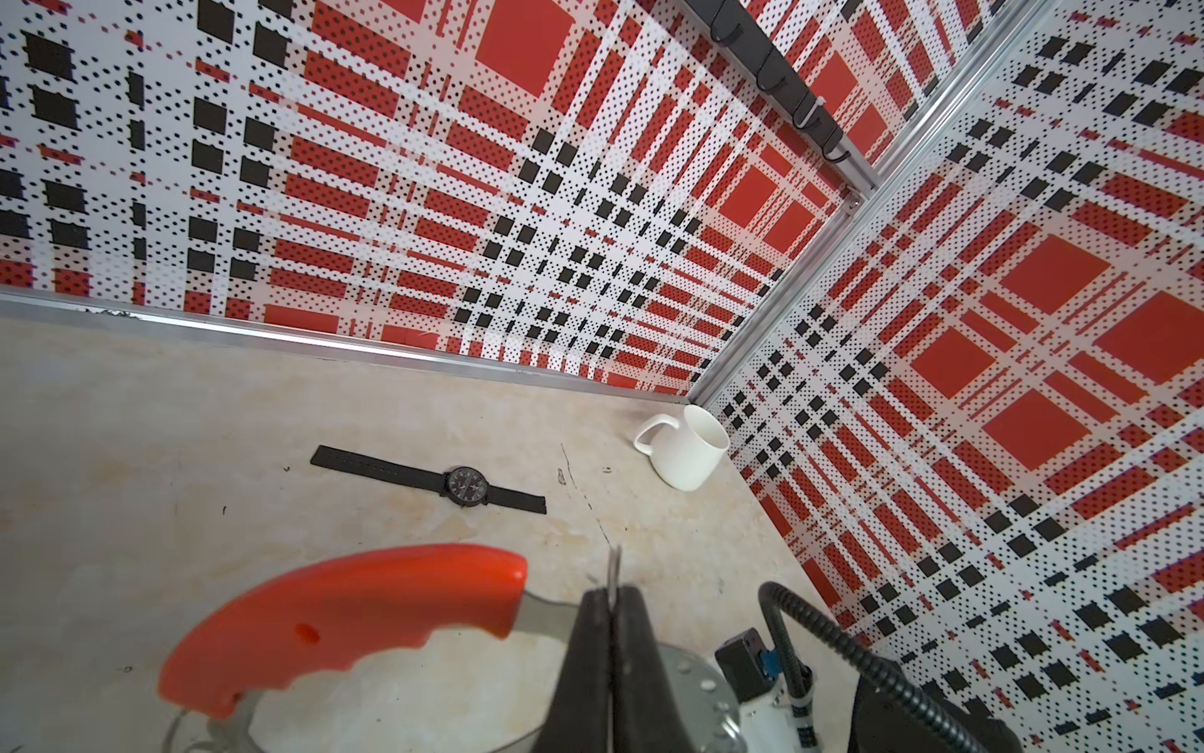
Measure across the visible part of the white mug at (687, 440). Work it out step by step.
Actual size ≈ 11.4 cm
Opposite edges: (655, 469), (713, 417)
Apparent size = √((713 - 655)² + (469 - 417)²) = 78 px
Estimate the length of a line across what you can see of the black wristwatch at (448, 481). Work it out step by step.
Actual size ≈ 22.0 cm
Opposite edges: (319, 446), (545, 508)
Apparent size = √((545 - 319)² + (508 - 446)²) = 234 px
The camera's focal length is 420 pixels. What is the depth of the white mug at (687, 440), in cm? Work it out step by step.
Distance from the camera = focal length × actual size / apparent size = 420 × 11.4 / 78 = 61.4 cm
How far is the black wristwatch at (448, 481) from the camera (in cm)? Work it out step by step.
Distance from the camera = focal length × actual size / apparent size = 420 × 22.0 / 234 = 39.5 cm
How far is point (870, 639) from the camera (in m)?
0.625
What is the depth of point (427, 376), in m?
0.508
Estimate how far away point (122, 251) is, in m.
0.378
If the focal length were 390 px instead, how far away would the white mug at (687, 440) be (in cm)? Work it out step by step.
Distance from the camera = focal length × actual size / apparent size = 390 × 11.4 / 78 = 57.0 cm
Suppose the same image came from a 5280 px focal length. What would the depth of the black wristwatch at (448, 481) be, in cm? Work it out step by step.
Distance from the camera = focal length × actual size / apparent size = 5280 × 22.0 / 234 = 496.4 cm
